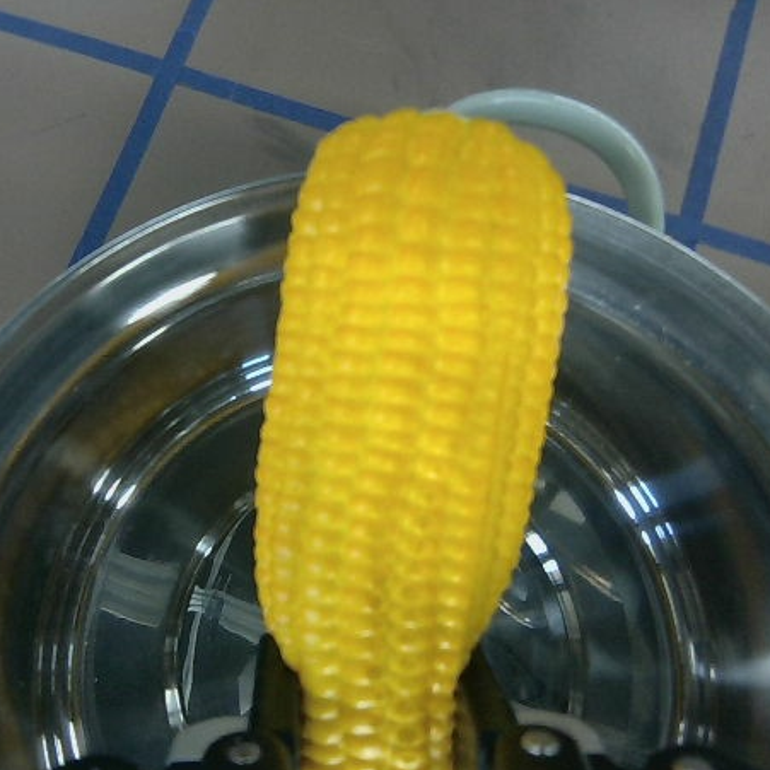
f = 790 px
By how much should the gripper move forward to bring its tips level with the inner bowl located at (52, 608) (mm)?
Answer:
67 mm
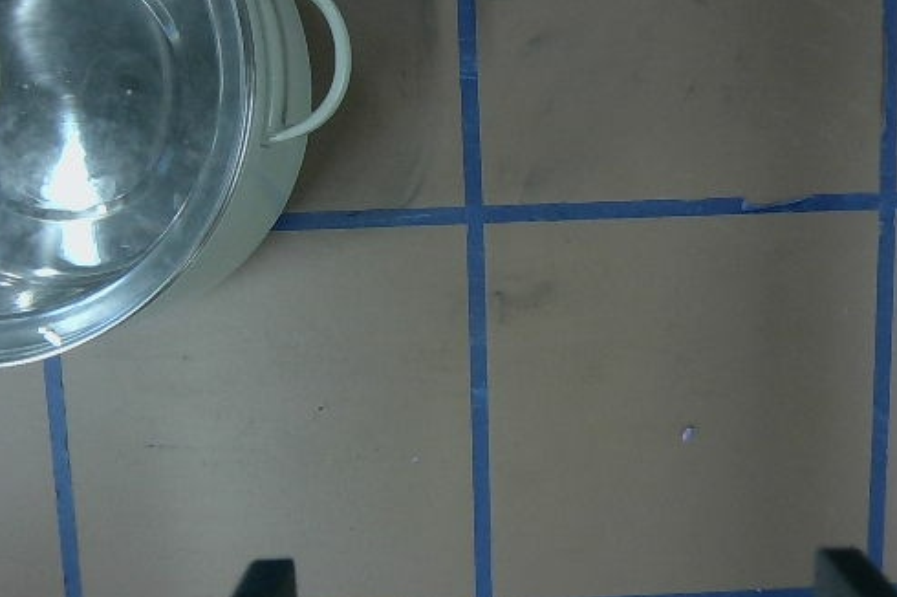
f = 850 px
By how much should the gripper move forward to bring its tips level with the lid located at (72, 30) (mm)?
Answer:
241 mm
